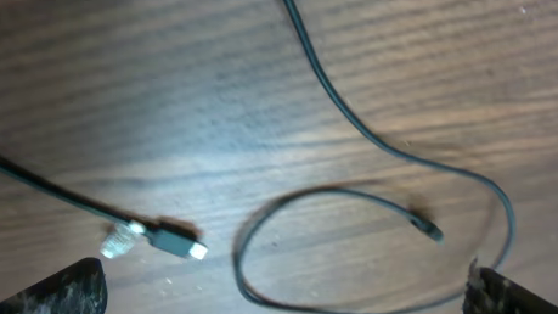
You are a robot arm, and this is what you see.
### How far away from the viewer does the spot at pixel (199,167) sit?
7.2 inches

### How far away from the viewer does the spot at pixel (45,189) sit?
6.7 inches

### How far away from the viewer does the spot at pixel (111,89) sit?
6.0 inches

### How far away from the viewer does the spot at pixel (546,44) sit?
7.4 inches

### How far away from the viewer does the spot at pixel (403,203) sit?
9.2 inches

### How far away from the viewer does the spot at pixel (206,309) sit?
9.8 inches

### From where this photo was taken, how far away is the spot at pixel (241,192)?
7.8 inches

